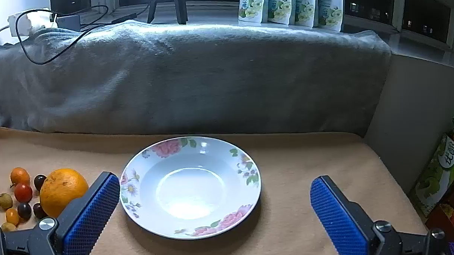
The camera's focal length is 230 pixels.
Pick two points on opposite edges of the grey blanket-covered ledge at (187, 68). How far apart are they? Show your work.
Actual size ≈ 17.0 cm
Edge pixels: (187, 132), (188, 24)
Size in the image = √((188 − 187)² + (132 − 24)²) = 108 px
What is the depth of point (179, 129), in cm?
37.1
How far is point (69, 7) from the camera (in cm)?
77.4
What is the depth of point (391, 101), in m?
0.328
